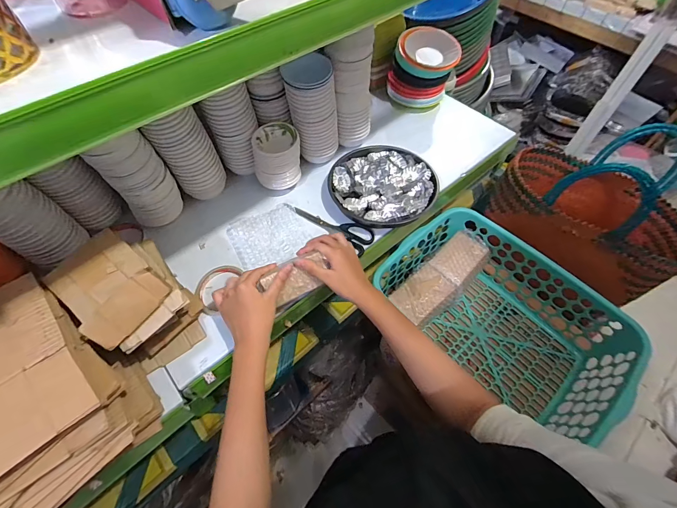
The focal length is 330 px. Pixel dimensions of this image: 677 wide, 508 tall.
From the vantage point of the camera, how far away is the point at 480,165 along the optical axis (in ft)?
2.46

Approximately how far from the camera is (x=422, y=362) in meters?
0.48

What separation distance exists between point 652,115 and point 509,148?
1490 millimetres

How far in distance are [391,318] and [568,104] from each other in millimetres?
1903

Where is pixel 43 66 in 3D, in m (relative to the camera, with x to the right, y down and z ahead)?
(-0.256, -0.163, 0.285)

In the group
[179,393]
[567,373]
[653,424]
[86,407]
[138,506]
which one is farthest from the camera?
[653,424]

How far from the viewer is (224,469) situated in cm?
40.0

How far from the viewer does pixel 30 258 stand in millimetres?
523

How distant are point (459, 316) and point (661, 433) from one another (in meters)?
1.34

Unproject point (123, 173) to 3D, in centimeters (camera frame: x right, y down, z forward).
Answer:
(-33.8, -12.6, 51.5)

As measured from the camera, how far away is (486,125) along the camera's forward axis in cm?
81.2

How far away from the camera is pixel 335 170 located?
0.69 meters

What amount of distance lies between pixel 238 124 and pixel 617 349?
0.84 meters

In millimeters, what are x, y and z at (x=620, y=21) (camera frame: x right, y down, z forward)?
(1341, -1107, 1557)

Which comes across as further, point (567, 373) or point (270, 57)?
point (567, 373)

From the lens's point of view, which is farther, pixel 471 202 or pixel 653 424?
pixel 653 424

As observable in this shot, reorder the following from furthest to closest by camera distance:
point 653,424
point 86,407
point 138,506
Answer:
point 653,424
point 138,506
point 86,407

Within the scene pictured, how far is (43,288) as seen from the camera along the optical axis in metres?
0.41

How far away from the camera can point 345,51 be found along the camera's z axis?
59.7 cm

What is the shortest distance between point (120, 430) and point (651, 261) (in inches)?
35.19

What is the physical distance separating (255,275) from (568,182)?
0.59m

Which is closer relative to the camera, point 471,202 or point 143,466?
point 143,466

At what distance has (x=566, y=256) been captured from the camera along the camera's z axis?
2.338 ft
